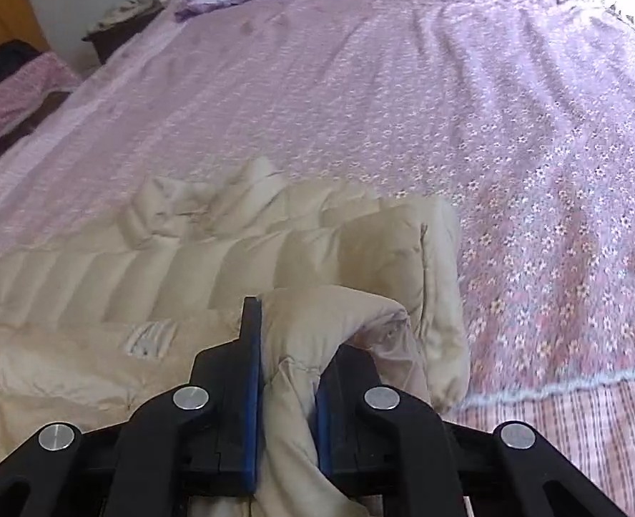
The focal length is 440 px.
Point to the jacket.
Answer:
(213, 267)

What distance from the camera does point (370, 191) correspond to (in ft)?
1.364

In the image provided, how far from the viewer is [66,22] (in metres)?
1.947

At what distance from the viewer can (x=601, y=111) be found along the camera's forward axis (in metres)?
0.418

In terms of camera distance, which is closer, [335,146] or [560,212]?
[560,212]

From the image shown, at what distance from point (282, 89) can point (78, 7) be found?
6.758 feet

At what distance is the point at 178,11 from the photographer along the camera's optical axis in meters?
1.300

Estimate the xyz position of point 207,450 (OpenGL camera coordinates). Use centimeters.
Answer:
(-1.9, -3.5, -7.2)

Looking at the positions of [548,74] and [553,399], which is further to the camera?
[548,74]

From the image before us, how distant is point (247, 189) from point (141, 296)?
0.148 meters

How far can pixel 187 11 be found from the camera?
1.310 metres

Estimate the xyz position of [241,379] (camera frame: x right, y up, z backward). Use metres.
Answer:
(-0.015, -0.025, -0.087)

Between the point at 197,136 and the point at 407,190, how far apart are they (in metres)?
0.345

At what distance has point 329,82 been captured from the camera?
63.0cm

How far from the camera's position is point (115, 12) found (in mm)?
1724

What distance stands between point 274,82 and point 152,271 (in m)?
0.470

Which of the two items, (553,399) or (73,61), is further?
(73,61)

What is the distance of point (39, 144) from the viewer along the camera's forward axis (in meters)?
0.788
